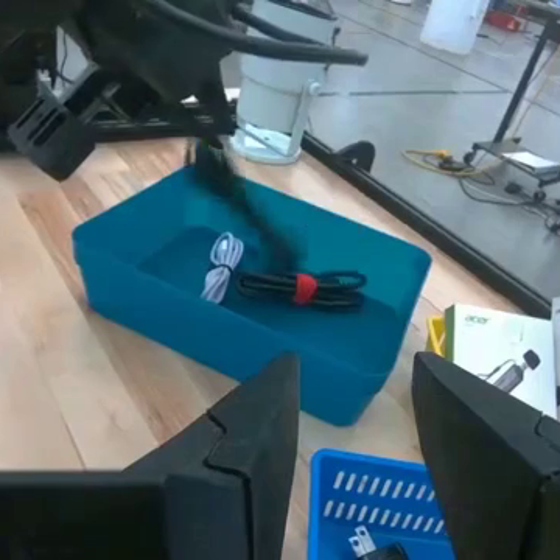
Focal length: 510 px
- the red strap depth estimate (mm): 447
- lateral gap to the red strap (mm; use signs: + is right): -15
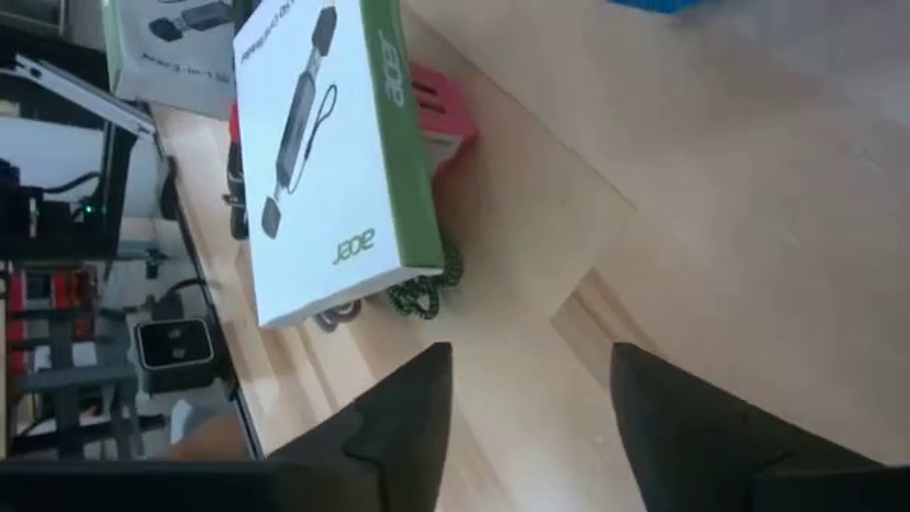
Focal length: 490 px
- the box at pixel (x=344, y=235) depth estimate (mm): 141
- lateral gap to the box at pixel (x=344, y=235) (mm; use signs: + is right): -51
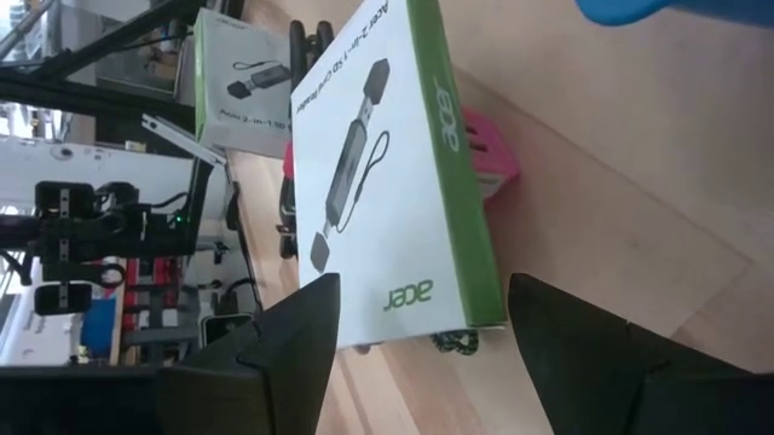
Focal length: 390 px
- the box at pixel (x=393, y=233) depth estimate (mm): 113
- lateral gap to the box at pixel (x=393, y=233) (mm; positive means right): -9
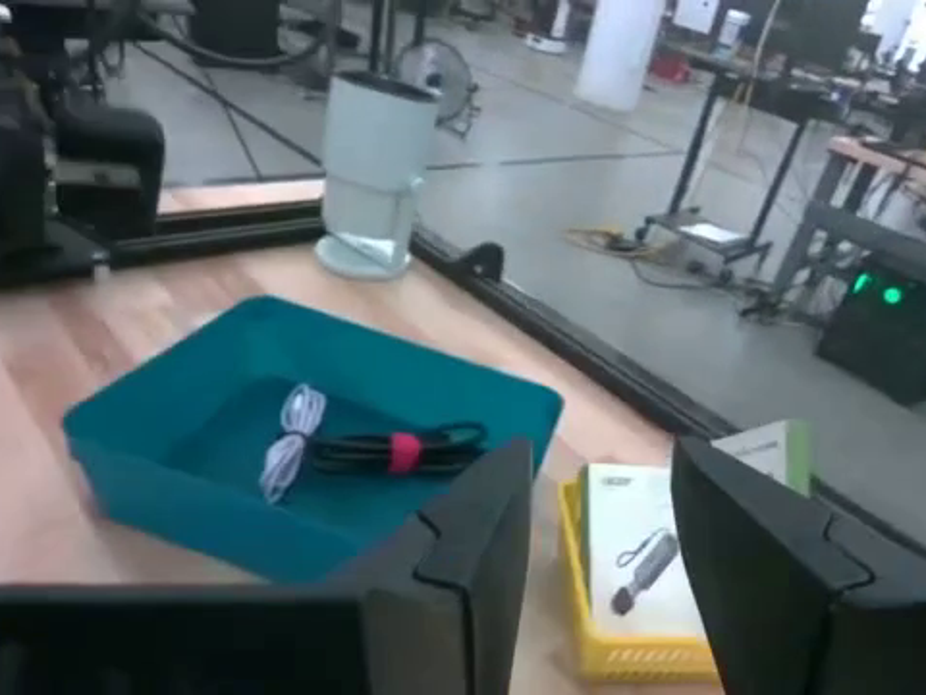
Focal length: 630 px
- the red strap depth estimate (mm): 432
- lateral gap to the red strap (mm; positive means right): -105
